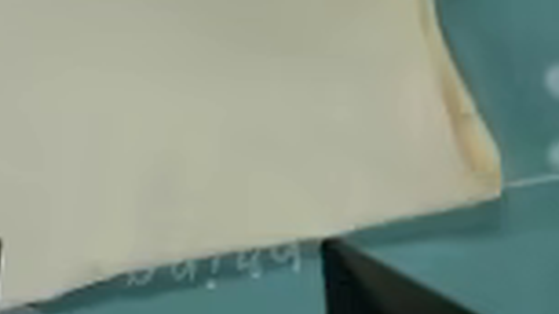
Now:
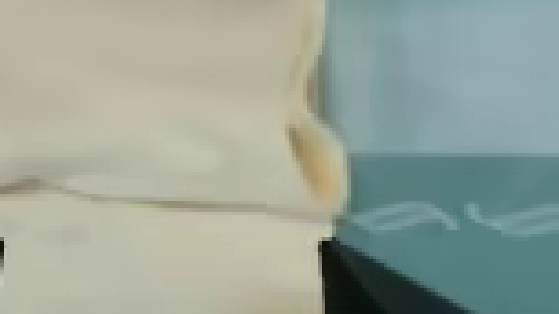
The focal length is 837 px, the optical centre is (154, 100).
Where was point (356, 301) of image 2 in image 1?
on the gripper
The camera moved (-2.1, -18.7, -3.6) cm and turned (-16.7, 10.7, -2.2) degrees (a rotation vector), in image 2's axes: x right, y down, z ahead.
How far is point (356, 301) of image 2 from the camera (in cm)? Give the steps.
In image 1: it moves with the camera, so can't triangulate
Depth ~ 17.1 cm
